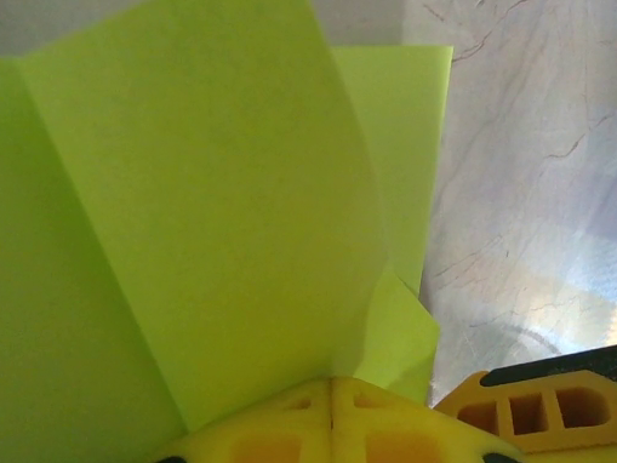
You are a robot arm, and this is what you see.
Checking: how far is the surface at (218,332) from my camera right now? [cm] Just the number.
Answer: 7.0
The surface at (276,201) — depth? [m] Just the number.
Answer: 0.069
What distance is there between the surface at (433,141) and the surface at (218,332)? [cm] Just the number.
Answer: 5.4
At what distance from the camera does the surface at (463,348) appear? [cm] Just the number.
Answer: 13.5
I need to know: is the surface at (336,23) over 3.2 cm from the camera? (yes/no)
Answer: yes
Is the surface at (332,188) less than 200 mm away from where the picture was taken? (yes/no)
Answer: yes
